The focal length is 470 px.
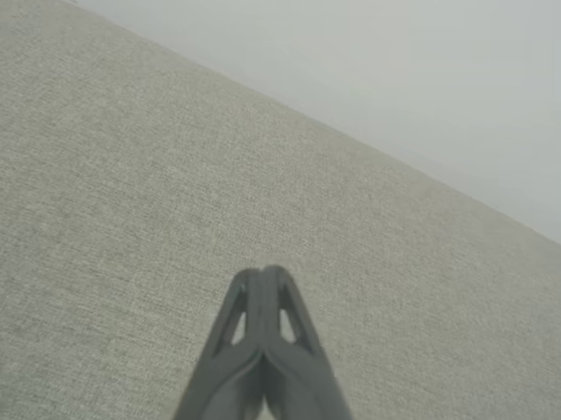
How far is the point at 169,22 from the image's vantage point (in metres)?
0.60

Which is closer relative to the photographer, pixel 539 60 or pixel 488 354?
pixel 488 354

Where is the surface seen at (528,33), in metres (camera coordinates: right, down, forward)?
(0.291, -0.208, 0.562)

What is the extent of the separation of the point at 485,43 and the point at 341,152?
278mm

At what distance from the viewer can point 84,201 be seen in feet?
0.81

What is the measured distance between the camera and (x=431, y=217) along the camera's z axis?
0.41 metres

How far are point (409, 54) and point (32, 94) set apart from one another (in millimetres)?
446

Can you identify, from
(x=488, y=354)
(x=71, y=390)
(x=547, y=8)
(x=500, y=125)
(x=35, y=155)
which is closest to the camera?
(x=71, y=390)

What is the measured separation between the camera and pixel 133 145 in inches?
11.75

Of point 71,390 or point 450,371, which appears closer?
point 71,390

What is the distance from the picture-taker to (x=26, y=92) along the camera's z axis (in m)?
0.29

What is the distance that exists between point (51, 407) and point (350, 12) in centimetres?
53.3

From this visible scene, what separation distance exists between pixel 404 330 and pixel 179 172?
0.552ft

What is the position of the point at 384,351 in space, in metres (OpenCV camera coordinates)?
(0.058, 0.079, 0.258)

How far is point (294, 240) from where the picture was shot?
29.6 centimetres

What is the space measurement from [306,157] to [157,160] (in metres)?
0.14

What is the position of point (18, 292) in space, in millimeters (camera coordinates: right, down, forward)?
(-109, 34, 195)

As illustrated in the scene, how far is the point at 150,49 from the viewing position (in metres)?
0.43

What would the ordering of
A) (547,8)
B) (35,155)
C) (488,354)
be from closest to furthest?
1. (35,155)
2. (488,354)
3. (547,8)

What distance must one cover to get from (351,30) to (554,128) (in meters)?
0.30

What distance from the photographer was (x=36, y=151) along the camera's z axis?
10.19 inches

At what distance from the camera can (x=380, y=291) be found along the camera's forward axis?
0.29 metres
